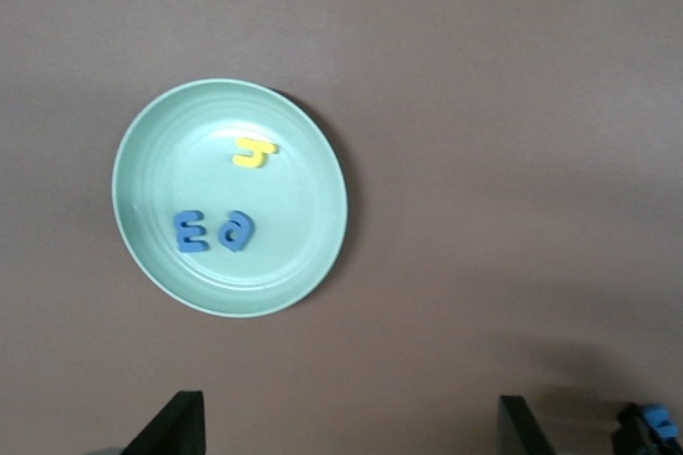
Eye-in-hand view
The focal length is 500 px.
| left/right shift for the green plate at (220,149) | Left: 12.9 centimetres |
| tool tip to the green plate along axis | 26.9 centimetres |
